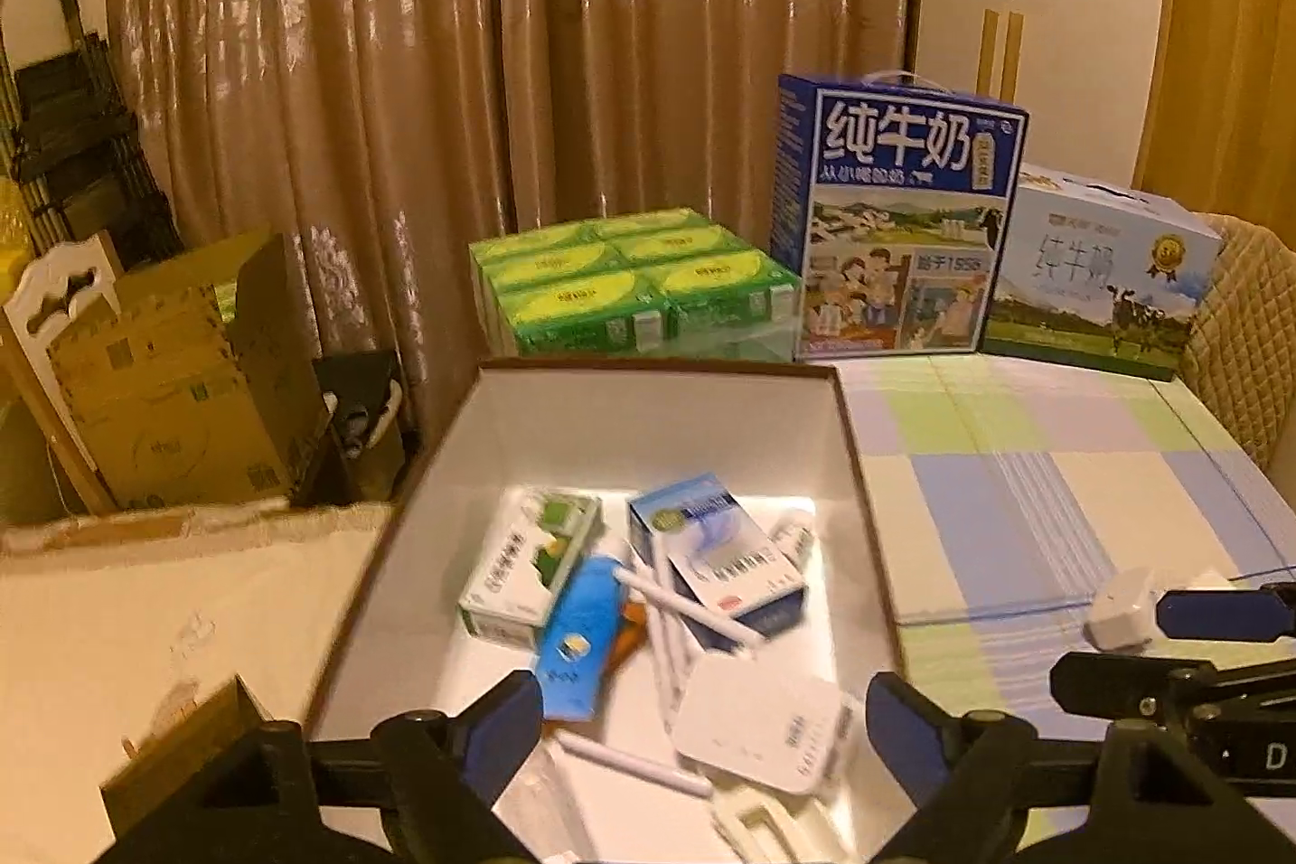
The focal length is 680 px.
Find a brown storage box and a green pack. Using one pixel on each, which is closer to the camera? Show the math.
Brown storage box: at (192, 394), depth ≈ 80.9 cm
Green pack: at (610, 313), depth ≈ 53.0 cm
Depths: 53.0 < 80.9
Closer to the camera: green pack
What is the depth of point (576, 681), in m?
0.35
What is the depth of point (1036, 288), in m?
0.63
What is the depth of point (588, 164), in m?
1.32
